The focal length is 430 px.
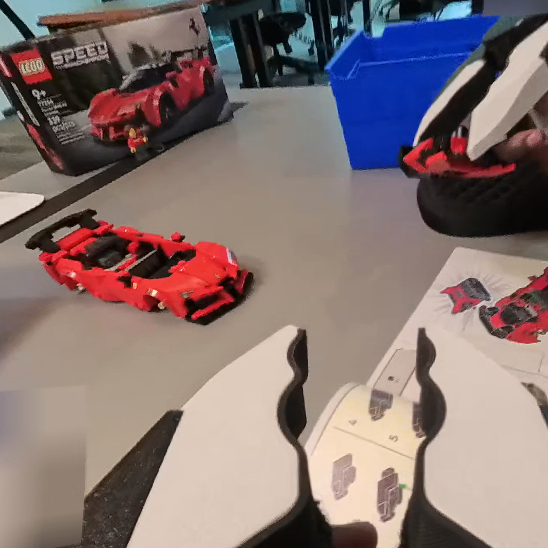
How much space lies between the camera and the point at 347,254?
1.193 ft

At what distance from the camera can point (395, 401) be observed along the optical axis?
19.6 cm

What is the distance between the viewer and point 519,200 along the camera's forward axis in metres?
0.334

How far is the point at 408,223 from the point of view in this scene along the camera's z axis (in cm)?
38.6

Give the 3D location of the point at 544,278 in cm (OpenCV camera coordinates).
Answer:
(19.1, 0.3, 27.8)

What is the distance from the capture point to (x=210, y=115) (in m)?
0.767

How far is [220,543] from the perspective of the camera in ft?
0.206

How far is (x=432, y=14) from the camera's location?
1863 mm

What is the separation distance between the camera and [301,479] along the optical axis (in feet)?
0.236

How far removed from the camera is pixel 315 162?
0.557 metres
